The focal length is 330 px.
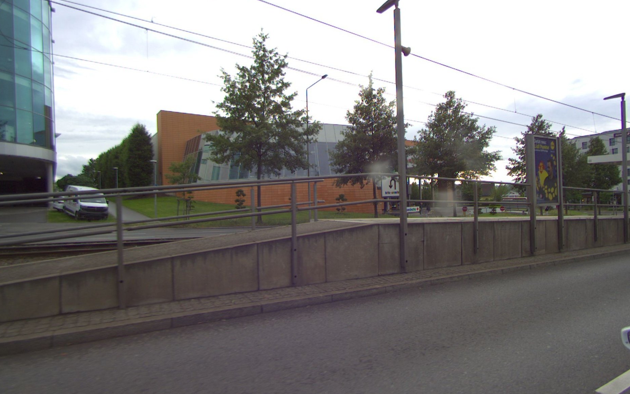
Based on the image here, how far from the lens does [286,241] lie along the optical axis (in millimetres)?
5304

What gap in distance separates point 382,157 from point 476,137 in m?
12.6

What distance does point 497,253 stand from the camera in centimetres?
817

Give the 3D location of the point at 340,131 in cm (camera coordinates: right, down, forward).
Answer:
(246, -595, 3161)

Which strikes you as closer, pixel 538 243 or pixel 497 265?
pixel 497 265

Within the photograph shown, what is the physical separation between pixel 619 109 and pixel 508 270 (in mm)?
9297

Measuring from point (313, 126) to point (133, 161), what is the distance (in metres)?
35.4

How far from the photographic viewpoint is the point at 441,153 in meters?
35.9

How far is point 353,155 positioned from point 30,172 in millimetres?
50415

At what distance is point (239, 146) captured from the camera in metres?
24.5

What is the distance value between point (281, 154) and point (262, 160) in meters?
4.09

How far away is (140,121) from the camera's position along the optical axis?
5181 cm

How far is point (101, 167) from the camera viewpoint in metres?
75.5

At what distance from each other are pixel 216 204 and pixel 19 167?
91.1 ft

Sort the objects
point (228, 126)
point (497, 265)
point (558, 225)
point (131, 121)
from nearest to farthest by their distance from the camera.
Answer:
1. point (497, 265)
2. point (558, 225)
3. point (228, 126)
4. point (131, 121)

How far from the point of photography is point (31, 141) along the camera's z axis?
2947cm

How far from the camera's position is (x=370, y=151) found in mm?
30652

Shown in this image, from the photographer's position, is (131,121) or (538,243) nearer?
(538,243)

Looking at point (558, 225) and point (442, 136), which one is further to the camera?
point (442, 136)

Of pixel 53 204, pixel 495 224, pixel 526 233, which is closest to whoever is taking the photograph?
pixel 495 224

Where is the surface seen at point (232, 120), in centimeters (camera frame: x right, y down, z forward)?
(-620, -551, 2519)

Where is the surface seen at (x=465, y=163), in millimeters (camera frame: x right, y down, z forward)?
(15303, -3311, 34001)

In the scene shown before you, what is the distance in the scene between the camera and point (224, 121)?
24.8 meters
